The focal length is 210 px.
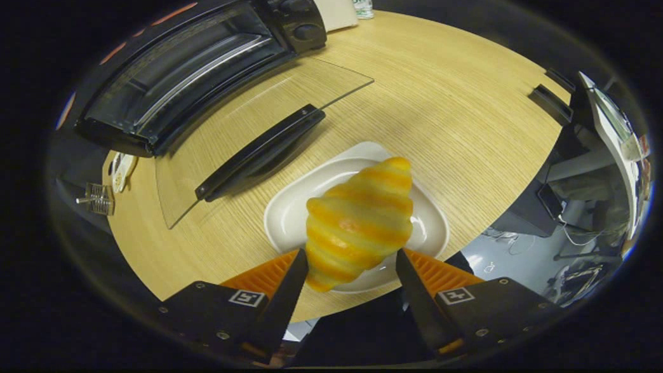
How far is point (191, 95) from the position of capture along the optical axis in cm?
21.7

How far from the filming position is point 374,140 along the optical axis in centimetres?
19.5

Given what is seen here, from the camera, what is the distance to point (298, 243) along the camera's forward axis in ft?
0.61

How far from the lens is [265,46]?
0.703 ft

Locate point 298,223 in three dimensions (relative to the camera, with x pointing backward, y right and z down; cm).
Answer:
(-19.3, -3.2, 4.1)

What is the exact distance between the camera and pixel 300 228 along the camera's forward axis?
0.627 ft

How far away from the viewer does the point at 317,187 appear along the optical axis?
0.648 feet

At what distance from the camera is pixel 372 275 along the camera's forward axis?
0.16 m

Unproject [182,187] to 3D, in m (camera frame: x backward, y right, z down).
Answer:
(-0.239, -0.211, 0.002)

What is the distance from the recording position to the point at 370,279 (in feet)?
0.52

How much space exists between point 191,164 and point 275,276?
0.23m

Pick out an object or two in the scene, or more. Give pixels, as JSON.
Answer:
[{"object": "black toaster oven", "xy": [192, 73]}, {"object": "white box", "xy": [333, 8]}, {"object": "small bottle", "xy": [359, 0]}, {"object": "white plate", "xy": [285, 213]}, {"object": "black handle", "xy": [260, 152]}, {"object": "striped yellow-and-orange croissant", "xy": [361, 218]}]
